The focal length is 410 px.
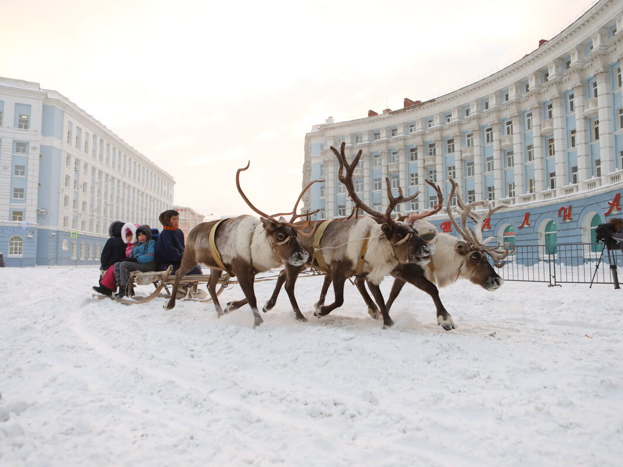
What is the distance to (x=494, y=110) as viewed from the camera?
116 feet

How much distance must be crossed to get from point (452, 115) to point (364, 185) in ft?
38.5

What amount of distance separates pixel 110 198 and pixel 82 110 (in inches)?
597

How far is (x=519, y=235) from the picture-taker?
1283 inches

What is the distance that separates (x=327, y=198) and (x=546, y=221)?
2301 centimetres

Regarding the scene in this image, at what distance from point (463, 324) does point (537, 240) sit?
2855 cm

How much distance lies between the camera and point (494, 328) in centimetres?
598

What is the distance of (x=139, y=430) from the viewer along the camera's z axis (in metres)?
2.56

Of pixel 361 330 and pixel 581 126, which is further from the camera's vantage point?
pixel 581 126

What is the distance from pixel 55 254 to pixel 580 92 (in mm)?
54536

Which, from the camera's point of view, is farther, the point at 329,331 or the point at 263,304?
the point at 263,304

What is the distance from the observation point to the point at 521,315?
7378 millimetres

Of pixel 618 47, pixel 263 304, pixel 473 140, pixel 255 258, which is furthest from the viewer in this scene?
pixel 473 140

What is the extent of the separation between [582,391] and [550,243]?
31807mm

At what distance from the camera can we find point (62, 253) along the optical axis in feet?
166

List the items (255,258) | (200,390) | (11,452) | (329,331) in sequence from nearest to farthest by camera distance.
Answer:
(11,452), (200,390), (329,331), (255,258)

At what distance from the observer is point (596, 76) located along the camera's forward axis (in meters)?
27.0

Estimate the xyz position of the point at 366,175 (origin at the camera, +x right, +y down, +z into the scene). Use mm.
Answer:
(6130, -6451, 45588)

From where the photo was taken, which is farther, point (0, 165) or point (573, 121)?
point (0, 165)

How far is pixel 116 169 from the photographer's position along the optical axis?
6836cm

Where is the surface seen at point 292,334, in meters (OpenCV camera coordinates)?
(-0.23, 1.29, 5.26)

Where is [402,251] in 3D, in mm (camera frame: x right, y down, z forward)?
(1304, 265, 5878)

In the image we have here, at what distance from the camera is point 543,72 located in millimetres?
32060
